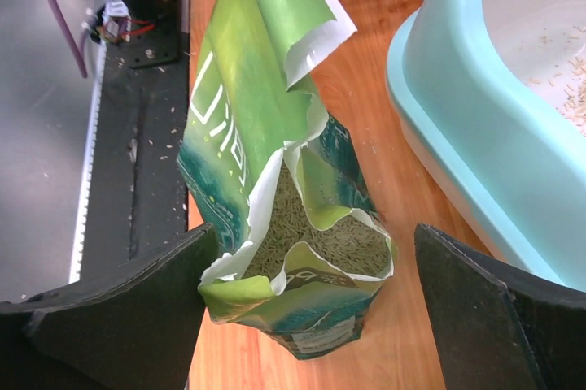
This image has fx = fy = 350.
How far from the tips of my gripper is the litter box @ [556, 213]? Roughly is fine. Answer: 6 inches
